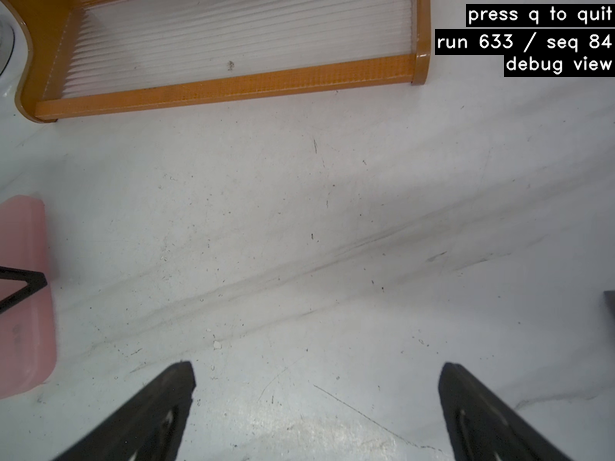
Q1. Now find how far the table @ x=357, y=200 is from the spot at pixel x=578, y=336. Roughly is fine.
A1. 18 centimetres

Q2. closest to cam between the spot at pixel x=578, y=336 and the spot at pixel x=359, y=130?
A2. the spot at pixel x=578, y=336

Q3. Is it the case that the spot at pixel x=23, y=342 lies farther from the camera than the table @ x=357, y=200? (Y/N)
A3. Y

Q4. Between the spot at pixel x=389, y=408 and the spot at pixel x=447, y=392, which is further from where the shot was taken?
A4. the spot at pixel x=389, y=408

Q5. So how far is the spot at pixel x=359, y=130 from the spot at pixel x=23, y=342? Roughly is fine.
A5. 42 centimetres

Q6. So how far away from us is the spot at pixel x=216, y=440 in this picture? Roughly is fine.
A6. 22 centimetres

